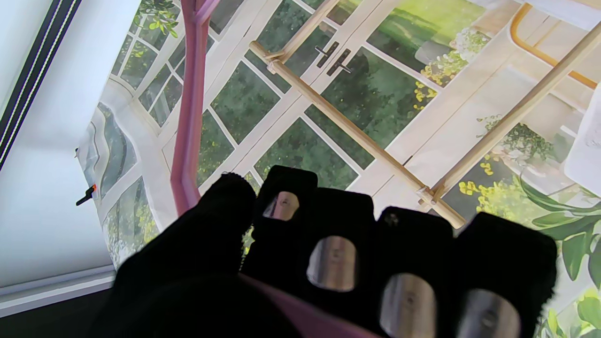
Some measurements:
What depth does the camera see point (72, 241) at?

About 1376 mm.

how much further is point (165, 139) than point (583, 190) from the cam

About 434 mm.

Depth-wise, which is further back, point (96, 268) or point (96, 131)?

Point (96, 268).

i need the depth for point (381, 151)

About 326 mm.

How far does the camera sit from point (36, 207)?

About 1164 mm.

